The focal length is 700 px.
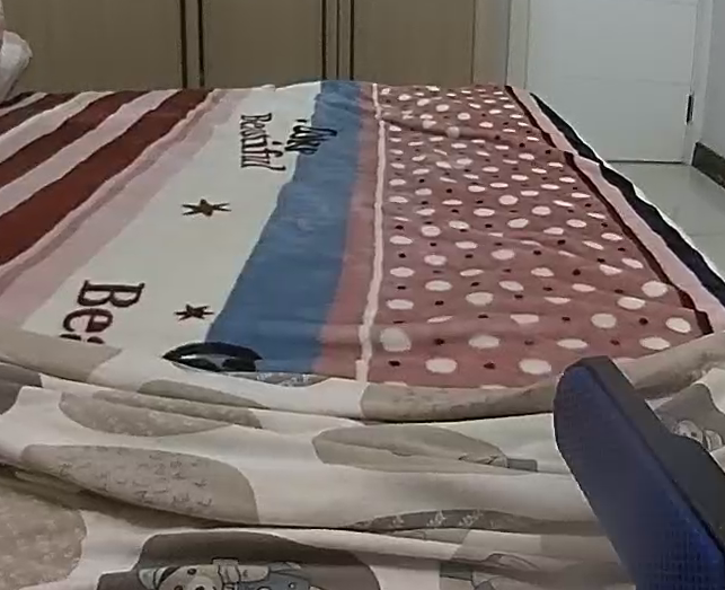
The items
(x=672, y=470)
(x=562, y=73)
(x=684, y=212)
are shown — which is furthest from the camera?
(x=562, y=73)

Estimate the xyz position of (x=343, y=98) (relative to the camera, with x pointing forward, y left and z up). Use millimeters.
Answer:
(1154, 30, 333)

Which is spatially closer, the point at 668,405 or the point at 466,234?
the point at 668,405

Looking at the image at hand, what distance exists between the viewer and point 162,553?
0.914ft

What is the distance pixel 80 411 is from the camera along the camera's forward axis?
1.118ft

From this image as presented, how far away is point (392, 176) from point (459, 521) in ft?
1.868

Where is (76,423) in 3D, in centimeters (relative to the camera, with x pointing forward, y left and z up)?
(33.3, 14.3, -7.1)

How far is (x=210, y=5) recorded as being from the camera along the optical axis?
190.1 cm

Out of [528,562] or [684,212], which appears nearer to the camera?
[528,562]

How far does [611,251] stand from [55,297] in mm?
476

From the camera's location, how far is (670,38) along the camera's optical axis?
2.495 metres

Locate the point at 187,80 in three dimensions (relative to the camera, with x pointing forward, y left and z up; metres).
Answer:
(2.004, 0.532, 0.651)

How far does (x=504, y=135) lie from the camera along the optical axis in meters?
0.952

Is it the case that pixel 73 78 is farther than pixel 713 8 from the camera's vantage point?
No

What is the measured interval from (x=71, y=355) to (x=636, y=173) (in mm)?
2606

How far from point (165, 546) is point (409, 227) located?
0.436 metres

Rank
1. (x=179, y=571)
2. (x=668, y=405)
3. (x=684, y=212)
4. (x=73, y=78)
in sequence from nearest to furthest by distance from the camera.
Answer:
(x=179, y=571) → (x=668, y=405) → (x=73, y=78) → (x=684, y=212)

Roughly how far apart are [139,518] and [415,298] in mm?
287

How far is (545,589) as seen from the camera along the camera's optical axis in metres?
0.267

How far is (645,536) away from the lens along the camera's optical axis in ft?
0.285

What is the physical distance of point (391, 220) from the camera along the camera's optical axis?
2.225 feet

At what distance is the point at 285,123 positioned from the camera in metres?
1.028

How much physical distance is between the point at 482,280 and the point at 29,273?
375 mm
